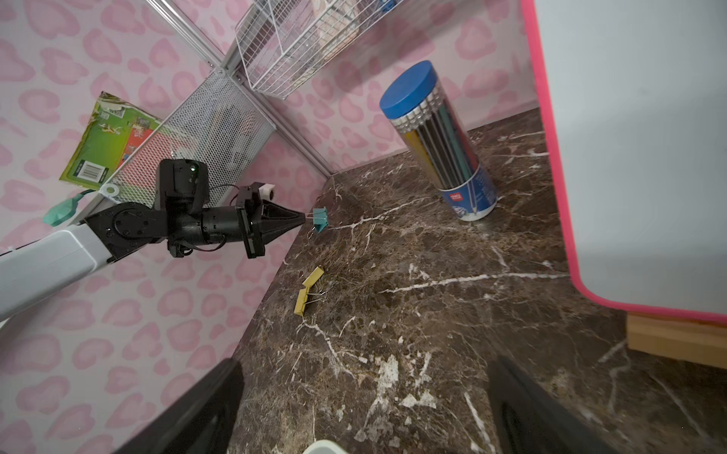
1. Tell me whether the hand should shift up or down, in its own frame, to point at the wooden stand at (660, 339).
Down.
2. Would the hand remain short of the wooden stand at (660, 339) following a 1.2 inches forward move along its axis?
Yes.
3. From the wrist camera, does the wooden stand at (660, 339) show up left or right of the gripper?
right
